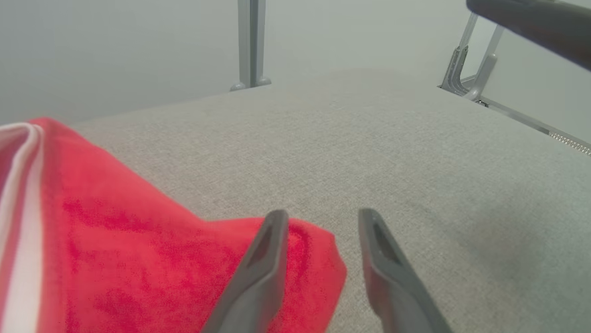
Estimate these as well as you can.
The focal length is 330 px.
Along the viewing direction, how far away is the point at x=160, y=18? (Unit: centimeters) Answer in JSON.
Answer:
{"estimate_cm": 56.4}
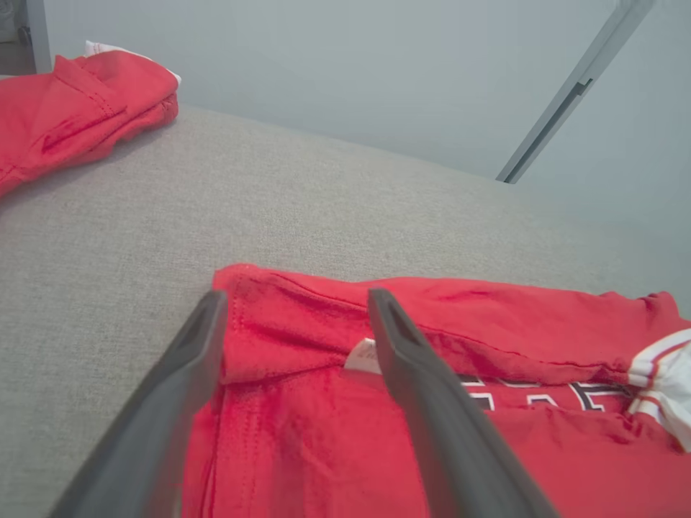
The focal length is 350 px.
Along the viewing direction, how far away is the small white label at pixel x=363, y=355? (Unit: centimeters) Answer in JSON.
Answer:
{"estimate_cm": 17.5}
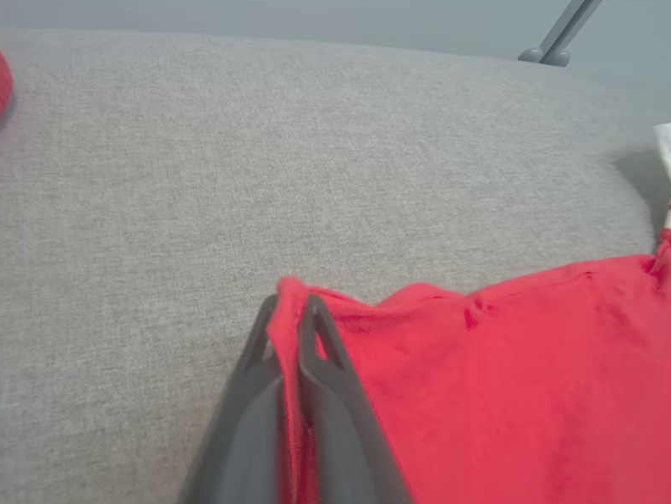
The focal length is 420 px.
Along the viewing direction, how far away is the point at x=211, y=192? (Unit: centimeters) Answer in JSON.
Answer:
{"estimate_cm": 16.6}
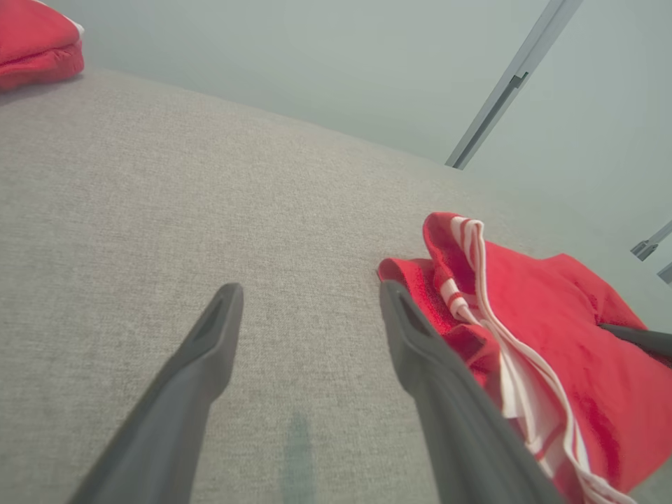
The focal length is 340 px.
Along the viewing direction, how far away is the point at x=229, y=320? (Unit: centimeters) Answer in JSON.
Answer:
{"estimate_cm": 9.0}
